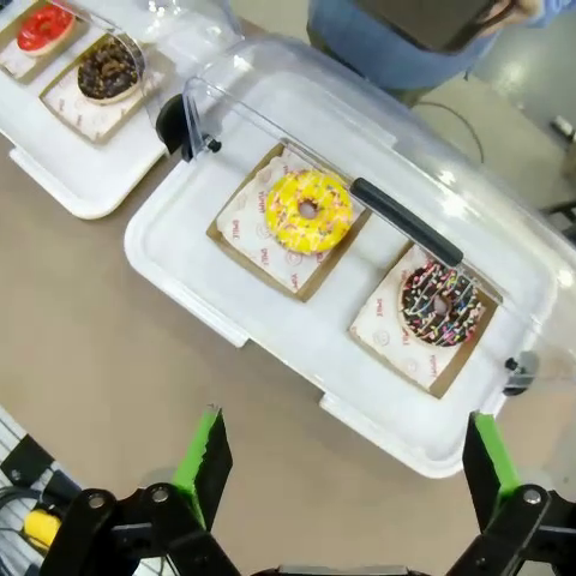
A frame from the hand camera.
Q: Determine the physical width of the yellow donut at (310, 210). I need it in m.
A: I'd estimate 0.091 m.
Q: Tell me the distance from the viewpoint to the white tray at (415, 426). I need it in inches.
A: About 18.5 in from the camera.
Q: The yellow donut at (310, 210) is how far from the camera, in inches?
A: That's 18.8 in.
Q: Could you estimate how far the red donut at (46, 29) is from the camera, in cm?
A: I'd say 43.8 cm.
